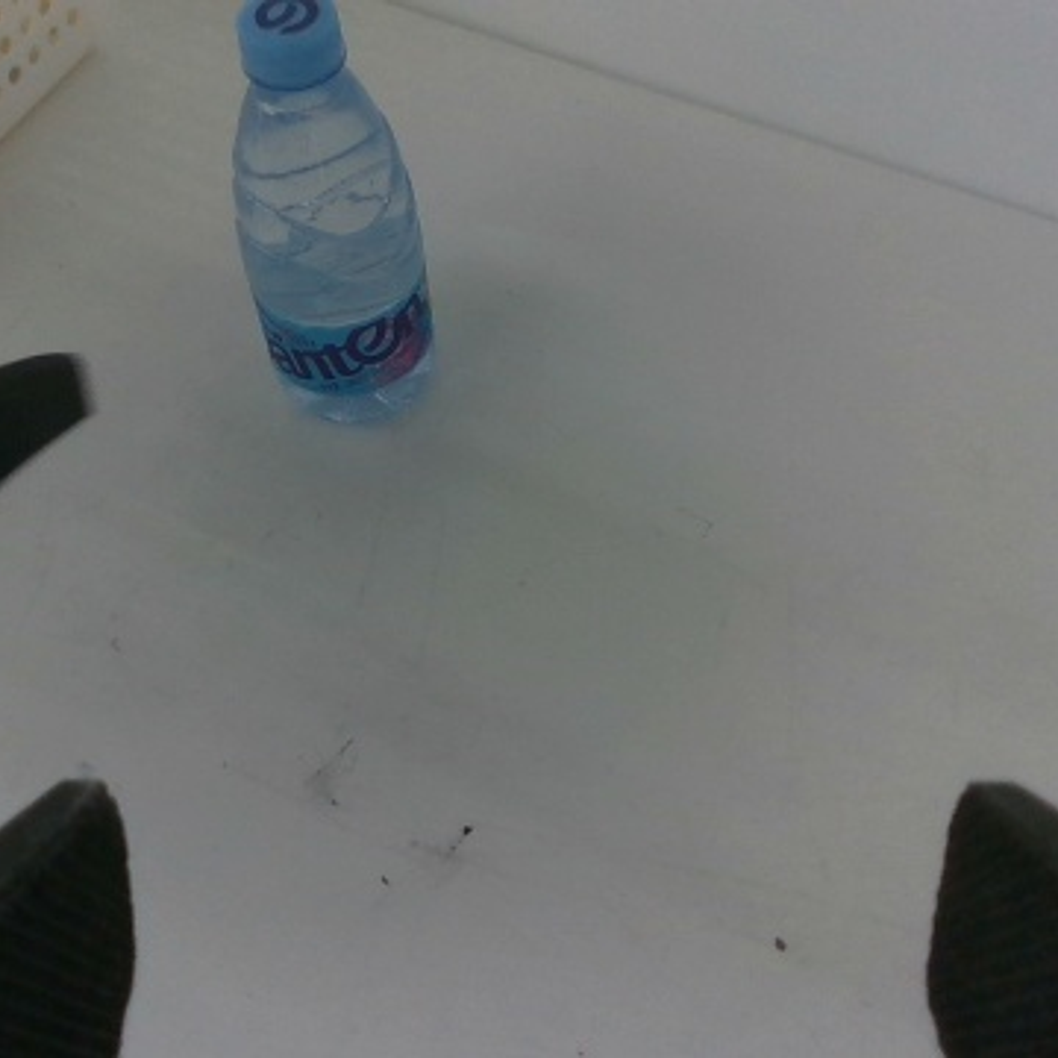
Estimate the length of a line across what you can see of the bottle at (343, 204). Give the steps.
Physical size ≈ 6.3 cm
Endpoints: (237, 218), (415, 196)
Apparent size = √((415 − 237)² + (218 − 196)²) = 179 px
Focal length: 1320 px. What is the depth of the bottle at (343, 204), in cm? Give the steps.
Distance from the camera = focal length × physical size ÷ apparent size = 1320 × 6.3 ÷ 179 = 46.5 cm
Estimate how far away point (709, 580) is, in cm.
48.1
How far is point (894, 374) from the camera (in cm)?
53.5
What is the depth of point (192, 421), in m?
0.534
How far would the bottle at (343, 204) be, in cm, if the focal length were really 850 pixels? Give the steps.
Distance from the camera = focal length × physical size ÷ apparent size = 850 × 6.3 ÷ 179 = 29.9 cm
